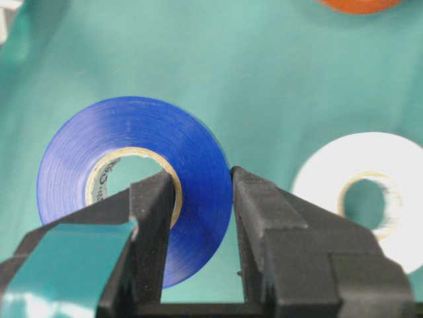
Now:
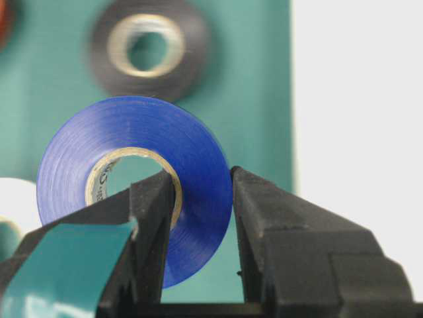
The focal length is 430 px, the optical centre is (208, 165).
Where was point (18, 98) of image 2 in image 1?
[405, 57]
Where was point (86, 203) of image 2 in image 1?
moved
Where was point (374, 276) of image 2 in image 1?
on the gripper
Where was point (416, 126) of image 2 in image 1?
out of view
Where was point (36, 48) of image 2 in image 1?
out of view
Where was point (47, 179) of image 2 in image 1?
moved
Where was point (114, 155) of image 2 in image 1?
moved
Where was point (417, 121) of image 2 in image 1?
out of view
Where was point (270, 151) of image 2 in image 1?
out of view
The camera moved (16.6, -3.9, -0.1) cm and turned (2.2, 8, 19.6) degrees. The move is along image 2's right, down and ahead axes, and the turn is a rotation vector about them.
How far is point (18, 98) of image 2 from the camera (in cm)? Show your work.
Match in image 1: (405, 57)
Lens distortion: small
Corrected for the turn = (405, 57) rotated by (-2.2, -8, -19.6) degrees = (294, 32)
Shift in x = 294 − 18 = 276 px
Pixels from centre = 294 − 208 = 86 px
Depth = (focal length × move right − pixels from centre × move ahead) ÷ shift = (430 × 16.6 − 86 × (-0.1)) ÷ 276 = (7138 − (-8.6)) ÷ 276 = 7146.6 ÷ 276 = 25.9 cm
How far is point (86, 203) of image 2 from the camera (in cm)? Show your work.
Match in image 1: it moved, so can't triangulate
Estimated depth ≈ 15.7 cm
